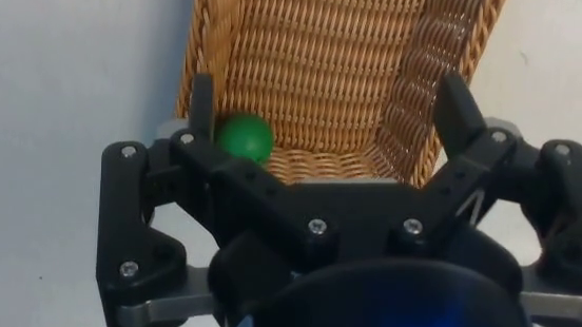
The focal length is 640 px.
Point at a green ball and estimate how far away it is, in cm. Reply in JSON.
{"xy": [246, 134], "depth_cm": 47.0}
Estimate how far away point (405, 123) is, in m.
0.480
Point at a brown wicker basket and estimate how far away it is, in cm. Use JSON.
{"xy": [334, 16], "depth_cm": 45.1}
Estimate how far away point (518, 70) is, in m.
0.499
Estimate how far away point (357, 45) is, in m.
0.466
